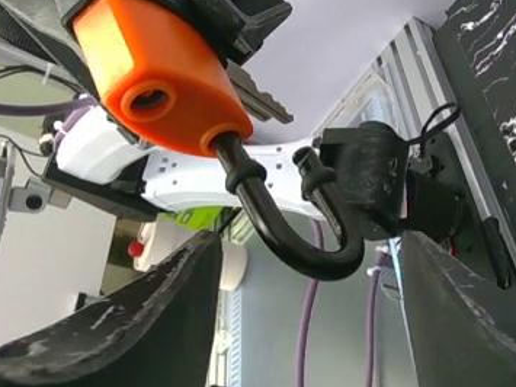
Point to a black shackle.
Answer:
(282, 229)
Find an orange padlock and give the pixel.
Answer:
(157, 80)
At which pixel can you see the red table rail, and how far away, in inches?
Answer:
not in this picture
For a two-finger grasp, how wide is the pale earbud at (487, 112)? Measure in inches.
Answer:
not in frame
